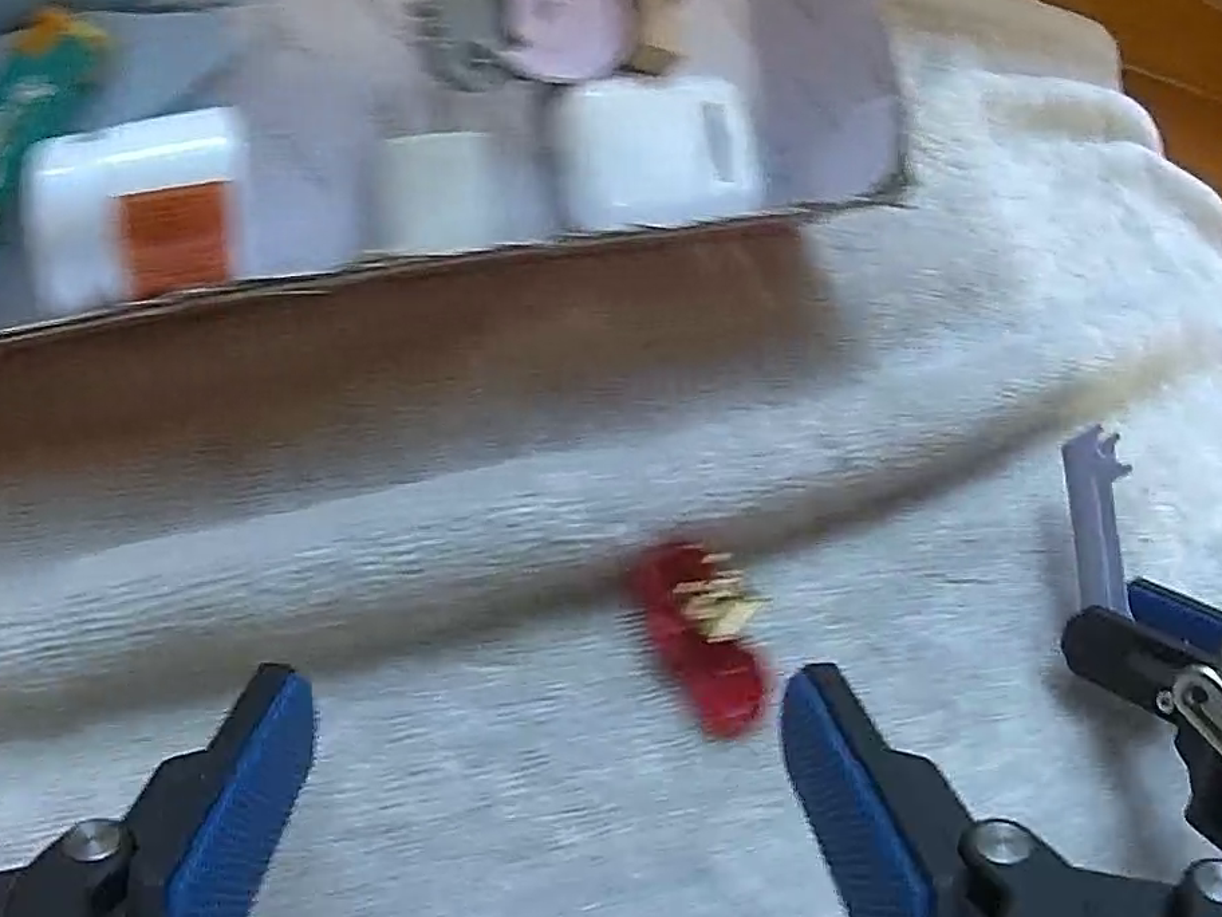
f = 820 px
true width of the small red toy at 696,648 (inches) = 1
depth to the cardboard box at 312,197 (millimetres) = 188
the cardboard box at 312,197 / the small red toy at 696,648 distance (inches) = 5
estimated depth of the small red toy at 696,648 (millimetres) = 166
